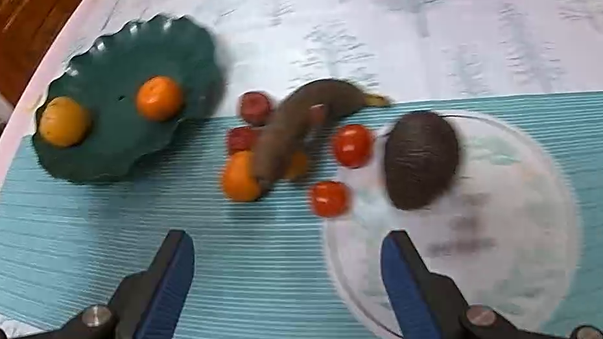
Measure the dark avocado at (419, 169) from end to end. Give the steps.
Real size ≈ 7.0 cm
Endpoints: (413, 210), (430, 111)
Size in the image = √((430 − 413)² + (210 − 111)²) = 100 px
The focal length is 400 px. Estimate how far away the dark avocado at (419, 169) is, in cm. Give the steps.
Distance = focal length × real size / size in the image = 400 × 7.0 / 100 = 28.0 cm
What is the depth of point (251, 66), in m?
0.412
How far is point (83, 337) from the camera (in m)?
0.068
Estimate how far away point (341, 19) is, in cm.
42.8
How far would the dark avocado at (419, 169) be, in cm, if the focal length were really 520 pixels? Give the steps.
Distance = focal length × real size / size in the image = 520 × 7.0 / 100 = 36.4 cm
